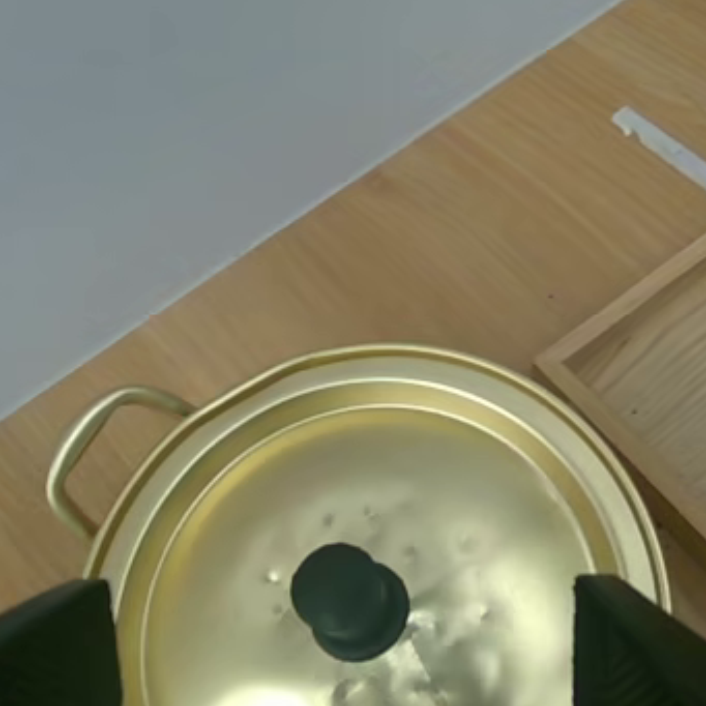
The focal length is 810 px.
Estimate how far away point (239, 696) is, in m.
0.220
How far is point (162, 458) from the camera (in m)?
0.254
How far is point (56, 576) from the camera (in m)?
0.328
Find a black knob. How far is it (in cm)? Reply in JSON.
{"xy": [346, 595], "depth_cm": 20.0}
